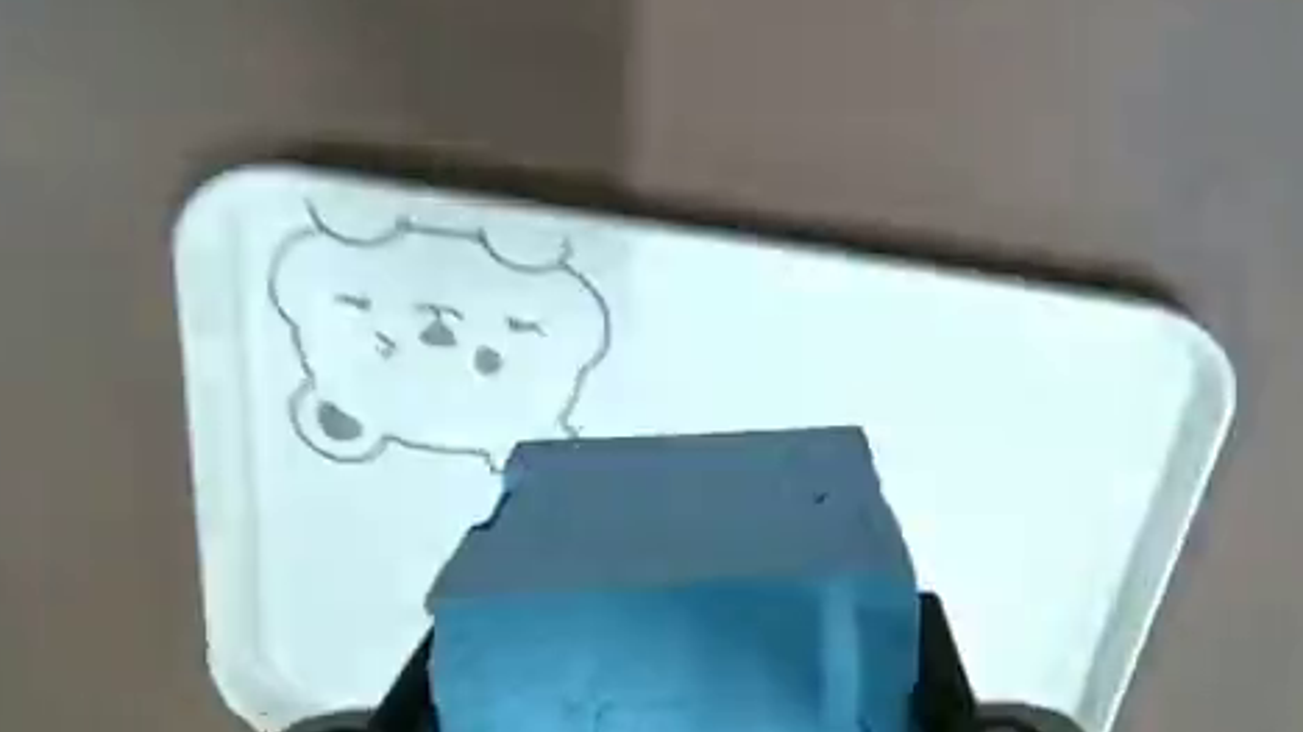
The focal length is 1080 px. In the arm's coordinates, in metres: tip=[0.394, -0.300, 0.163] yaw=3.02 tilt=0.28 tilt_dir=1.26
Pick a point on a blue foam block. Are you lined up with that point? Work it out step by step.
Blue foam block: at (675, 652)
Spot straight below the gripper: (701, 629)
Offset right in the image: about 0.001 m
Offset up in the image: about 0.022 m (measured in the arm's xy plane; from this camera angle, the point appears below the landing spot)
Image right, in the arm's axes = (cos(yaw), sin(yaw)) = (cos(3.02), sin(3.02)) = (-0.993, 0.121)
Image up, in the arm's axes = (-sin(yaw), cos(yaw)) = (-0.121, -0.993)
Move = offset right * image right + offset up * image up = 0.001 * (-0.993, 0.121) + 0.022 * (-0.121, -0.993) = (-0.004, -0.022) m
Goal = tip + move = (0.394, -0.300) + (-0.004, -0.022) = (0.390, -0.322) m
Length of the move = sqrt((-0.004)^2 + (-0.022)^2) = 0.022 m
Lined up (within 0.02 m)? 0.022 >= 0.02, so no
